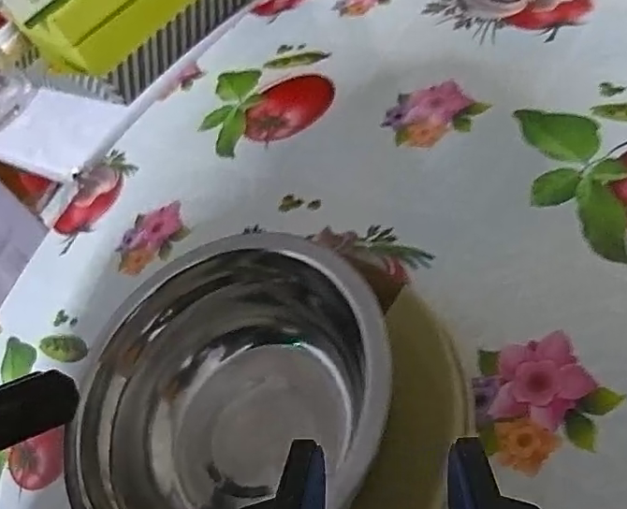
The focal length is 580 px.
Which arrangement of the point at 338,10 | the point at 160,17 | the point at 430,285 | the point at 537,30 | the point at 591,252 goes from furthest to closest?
the point at 160,17, the point at 338,10, the point at 537,30, the point at 430,285, the point at 591,252

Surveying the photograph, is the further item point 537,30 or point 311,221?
point 537,30

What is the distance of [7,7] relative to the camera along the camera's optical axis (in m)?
0.44

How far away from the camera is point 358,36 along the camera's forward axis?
399 mm

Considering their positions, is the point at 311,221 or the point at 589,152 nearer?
the point at 589,152

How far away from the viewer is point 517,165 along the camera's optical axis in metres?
0.27

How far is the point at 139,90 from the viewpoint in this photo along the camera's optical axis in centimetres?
49.1

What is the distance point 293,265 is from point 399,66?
20.8 centimetres

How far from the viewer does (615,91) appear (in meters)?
0.27

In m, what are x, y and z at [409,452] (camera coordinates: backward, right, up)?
(-0.173, 0.030, -0.062)

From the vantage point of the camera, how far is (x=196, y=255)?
220 mm

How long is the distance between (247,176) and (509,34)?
0.621ft

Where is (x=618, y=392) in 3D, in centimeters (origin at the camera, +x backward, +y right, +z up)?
(-18.4, 11.0, -4.9)

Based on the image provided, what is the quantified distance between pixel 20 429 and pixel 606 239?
23.7 cm

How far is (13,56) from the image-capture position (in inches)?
26.83

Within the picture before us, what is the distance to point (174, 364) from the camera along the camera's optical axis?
228 millimetres

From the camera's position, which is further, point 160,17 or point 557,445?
point 160,17

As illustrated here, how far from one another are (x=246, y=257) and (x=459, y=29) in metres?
0.24

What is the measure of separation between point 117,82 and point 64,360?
0.26 metres

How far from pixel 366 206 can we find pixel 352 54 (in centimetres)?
14.9

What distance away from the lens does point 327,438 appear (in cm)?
19.9

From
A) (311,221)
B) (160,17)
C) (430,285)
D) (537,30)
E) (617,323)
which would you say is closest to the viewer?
(617,323)

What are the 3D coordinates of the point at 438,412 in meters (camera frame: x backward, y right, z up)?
(-0.176, 0.040, -0.050)
